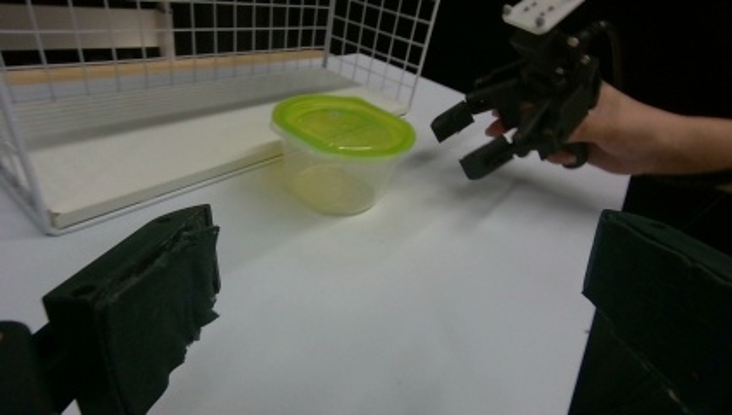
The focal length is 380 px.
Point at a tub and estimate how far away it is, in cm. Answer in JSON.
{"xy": [342, 151], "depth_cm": 24.3}
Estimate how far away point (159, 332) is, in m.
0.07
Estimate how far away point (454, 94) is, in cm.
63.2
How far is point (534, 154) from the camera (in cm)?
48.1
